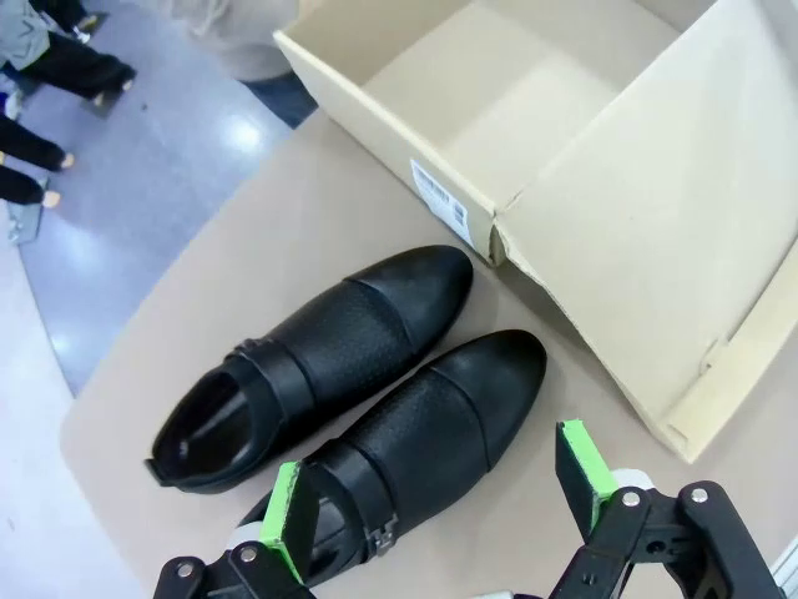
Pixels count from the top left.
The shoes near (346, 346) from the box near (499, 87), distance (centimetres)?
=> Best guess: 25.7 centimetres.
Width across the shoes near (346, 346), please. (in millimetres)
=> The shoes near (346, 346): about 74 millimetres.
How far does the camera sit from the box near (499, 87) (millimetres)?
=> Somewhere near 351 millimetres.
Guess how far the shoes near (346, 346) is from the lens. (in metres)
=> It's 0.294 metres away.
